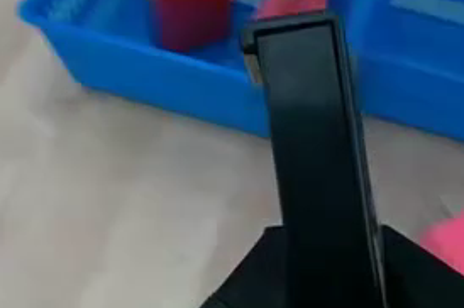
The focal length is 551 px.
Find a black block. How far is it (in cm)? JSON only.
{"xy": [312, 178], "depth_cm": 8.3}
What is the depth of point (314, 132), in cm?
8.3
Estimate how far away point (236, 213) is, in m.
0.27
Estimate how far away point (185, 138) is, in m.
0.29
